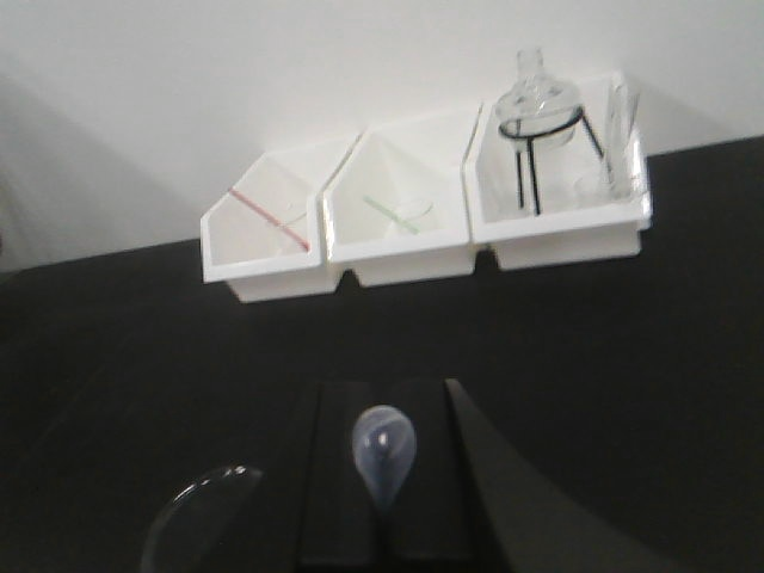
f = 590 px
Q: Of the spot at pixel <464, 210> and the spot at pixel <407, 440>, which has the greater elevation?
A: spot at pixel <407, 440>
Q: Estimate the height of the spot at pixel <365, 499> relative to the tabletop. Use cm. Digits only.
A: 26.5
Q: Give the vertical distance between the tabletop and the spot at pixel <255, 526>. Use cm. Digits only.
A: 27.3
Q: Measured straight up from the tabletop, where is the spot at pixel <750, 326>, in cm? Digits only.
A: 0.0
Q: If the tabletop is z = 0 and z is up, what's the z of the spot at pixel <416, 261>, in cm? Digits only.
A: 2.8
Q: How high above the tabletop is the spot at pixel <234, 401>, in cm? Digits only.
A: 0.0
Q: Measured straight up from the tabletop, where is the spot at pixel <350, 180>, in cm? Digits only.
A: 9.8
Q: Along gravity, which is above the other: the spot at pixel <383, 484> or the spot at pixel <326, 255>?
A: spot at pixel <383, 484>
